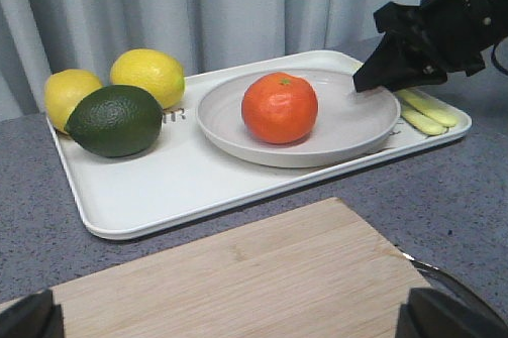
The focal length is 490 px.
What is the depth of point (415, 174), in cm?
43.3
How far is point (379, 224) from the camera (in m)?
0.38
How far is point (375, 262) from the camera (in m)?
0.32
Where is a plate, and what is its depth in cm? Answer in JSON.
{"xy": [354, 122], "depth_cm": 50.9}
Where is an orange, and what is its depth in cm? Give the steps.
Position in the image: (281, 102)
Edge pixels: (242, 98), (315, 119)
Span in pixels = sqrt((315 - 242)**2 + (119 - 98)**2) = 76 px
True span ~ 7.0 cm
Depth = focal length * true span / span in pixels = 490 * 7.0 / 76 = 45.1 cm
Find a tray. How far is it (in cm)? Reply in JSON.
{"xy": [186, 181], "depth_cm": 43.6}
